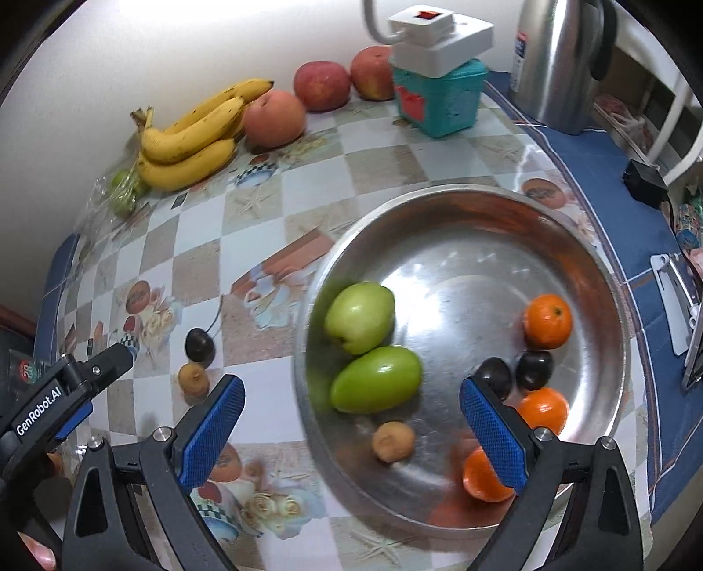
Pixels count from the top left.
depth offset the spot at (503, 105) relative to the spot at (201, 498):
87 millimetres
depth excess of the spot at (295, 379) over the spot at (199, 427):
81 millimetres
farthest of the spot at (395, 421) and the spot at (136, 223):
the spot at (136, 223)
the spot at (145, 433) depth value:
188 millimetres
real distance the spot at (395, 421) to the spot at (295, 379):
64 millimetres
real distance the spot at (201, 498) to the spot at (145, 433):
91 millimetres
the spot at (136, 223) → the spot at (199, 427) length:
375 millimetres
